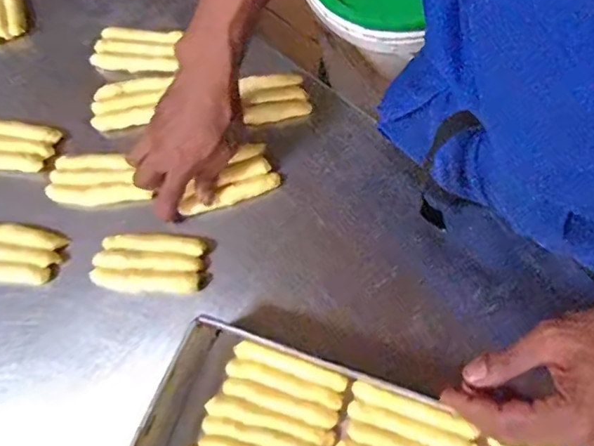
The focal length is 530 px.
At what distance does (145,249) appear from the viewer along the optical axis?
557 millimetres

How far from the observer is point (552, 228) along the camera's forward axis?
35.5cm

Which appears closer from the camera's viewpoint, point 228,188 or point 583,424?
point 583,424

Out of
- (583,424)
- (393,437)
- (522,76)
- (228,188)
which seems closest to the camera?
(583,424)

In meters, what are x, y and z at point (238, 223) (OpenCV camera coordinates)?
(-0.057, -0.002, 0.567)

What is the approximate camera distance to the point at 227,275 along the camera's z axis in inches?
21.73

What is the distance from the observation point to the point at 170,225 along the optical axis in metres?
0.569

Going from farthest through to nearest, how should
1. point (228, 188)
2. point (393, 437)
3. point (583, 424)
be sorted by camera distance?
1. point (228, 188)
2. point (393, 437)
3. point (583, 424)

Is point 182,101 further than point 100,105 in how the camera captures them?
No

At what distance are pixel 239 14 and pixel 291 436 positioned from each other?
362mm

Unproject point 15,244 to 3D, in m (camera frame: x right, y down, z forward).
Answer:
(-0.271, 0.017, 0.574)

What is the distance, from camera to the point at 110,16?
26.60 inches

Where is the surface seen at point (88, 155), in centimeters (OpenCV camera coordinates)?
(-21.4, -7.5, 59.0)

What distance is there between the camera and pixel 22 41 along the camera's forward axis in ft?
2.202

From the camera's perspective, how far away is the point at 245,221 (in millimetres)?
566

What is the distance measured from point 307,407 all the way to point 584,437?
0.245 metres

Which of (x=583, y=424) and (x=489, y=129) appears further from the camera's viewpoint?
(x=489, y=129)

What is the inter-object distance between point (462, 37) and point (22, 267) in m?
0.467

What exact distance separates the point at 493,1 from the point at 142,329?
0.435 metres

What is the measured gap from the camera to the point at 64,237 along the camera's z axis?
58.4 cm

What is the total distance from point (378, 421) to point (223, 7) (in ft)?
1.239

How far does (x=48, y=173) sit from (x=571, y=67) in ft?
1.756

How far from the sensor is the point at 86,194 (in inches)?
23.39
